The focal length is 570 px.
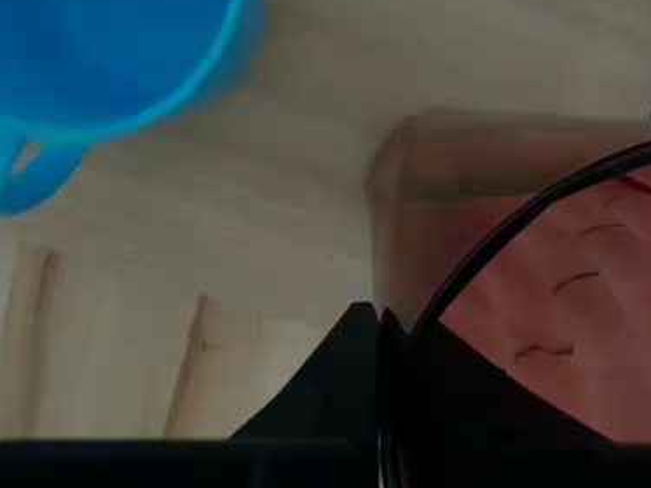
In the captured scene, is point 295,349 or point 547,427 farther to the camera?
point 295,349

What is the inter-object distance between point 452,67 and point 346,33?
0.147 ft

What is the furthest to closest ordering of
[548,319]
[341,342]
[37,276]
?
[37,276]
[548,319]
[341,342]

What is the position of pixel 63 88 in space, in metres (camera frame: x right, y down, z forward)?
(-0.080, -0.048, 0.174)

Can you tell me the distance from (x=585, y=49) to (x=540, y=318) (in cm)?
14.0

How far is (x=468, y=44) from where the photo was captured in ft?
0.73

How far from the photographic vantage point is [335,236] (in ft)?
0.80

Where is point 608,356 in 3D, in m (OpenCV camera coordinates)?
(0.069, 0.027, 0.136)

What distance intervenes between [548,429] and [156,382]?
278 millimetres

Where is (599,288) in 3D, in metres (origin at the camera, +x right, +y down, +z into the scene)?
(0.068, 0.011, 0.139)

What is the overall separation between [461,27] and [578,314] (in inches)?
5.23

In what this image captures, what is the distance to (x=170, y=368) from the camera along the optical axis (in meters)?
0.31

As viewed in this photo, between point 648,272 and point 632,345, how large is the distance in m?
0.02

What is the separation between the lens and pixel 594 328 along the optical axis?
5.44 inches

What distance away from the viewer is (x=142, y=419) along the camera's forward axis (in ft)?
1.03

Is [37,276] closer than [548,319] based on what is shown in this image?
No

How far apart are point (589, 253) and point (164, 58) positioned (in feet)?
0.55

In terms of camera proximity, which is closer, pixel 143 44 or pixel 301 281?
pixel 143 44

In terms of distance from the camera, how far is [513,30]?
223 millimetres

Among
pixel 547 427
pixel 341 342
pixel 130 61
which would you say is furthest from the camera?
pixel 130 61

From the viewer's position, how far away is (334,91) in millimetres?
227

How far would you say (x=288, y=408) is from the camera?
0.216ft

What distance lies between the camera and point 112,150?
23.0 cm
